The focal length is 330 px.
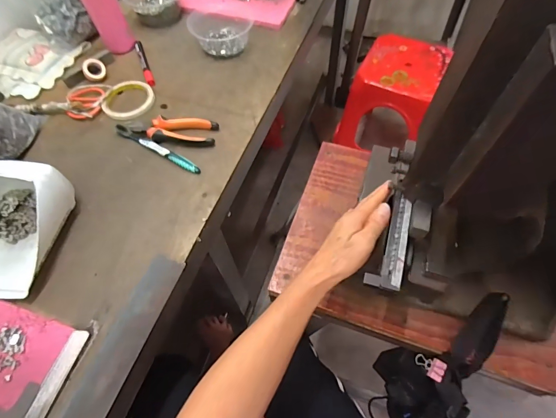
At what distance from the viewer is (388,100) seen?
3.407ft

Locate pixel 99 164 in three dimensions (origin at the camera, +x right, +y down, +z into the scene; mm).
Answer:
(-298, -75, 567)

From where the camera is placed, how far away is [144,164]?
566mm

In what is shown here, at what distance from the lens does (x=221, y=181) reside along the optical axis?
0.55 m

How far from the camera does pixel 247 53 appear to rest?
0.70 metres

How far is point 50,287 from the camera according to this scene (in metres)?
0.47

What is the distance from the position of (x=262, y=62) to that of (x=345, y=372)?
0.85 meters

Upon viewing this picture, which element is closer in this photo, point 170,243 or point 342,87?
point 170,243

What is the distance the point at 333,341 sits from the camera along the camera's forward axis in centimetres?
108.8

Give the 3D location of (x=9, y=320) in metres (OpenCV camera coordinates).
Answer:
(-0.339, 0.139, 0.438)

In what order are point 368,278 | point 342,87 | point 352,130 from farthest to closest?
point 342,87 → point 352,130 → point 368,278

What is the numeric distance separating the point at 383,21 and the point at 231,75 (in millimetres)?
1312

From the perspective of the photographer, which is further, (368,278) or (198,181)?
(198,181)

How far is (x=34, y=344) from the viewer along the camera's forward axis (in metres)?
0.42

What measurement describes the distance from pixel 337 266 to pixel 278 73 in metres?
0.46

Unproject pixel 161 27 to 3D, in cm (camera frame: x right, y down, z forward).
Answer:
(-26.1, -40.9, 74.6)

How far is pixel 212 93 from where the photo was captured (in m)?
0.64

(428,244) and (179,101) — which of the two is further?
(179,101)

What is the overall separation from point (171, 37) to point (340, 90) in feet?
2.97

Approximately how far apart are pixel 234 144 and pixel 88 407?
1.351 feet

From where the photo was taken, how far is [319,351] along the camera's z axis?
1.02 meters

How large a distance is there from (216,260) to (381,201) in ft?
1.14

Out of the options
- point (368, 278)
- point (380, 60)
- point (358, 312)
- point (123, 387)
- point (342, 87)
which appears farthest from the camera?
point (342, 87)
